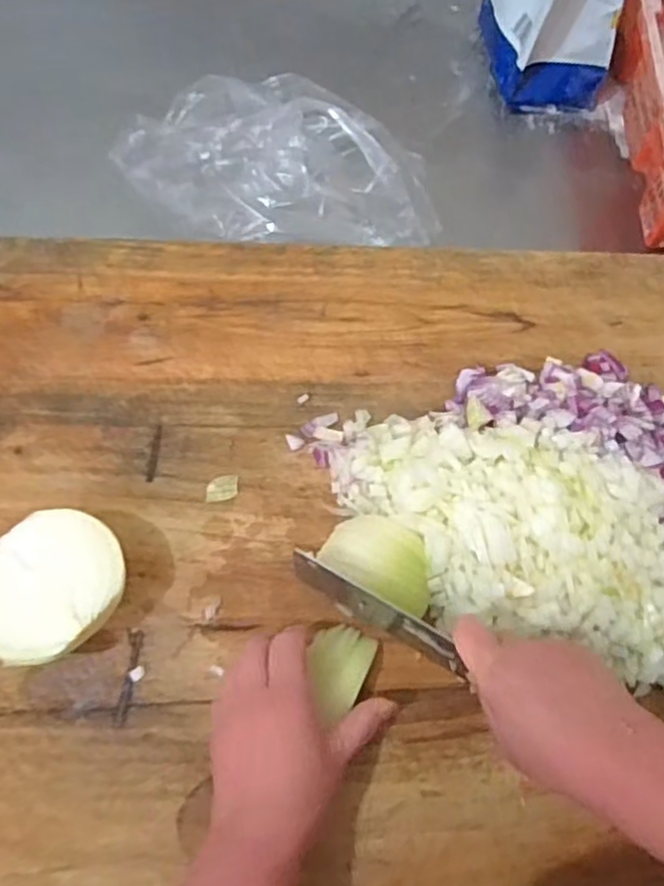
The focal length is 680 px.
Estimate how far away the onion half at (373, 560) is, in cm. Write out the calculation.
Endpoints: (321, 545), (429, 605)
Physical size ≈ 9.1 cm
Size in pixels = √((429 − 321)² + (605 − 545)²) = 124 px
Depth = focal length × physical size ÷ size in pixels = 680 × 9.1 ÷ 124 = 49.9 cm
